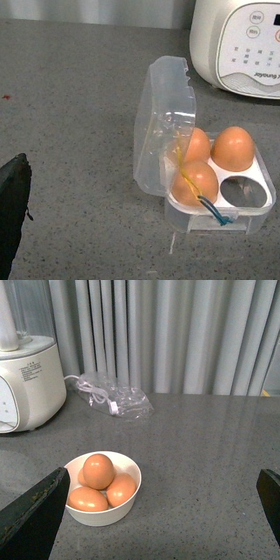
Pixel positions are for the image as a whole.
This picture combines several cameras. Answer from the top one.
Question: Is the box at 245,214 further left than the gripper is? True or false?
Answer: False.

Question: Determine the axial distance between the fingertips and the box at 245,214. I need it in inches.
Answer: Roughly 5.2 in.

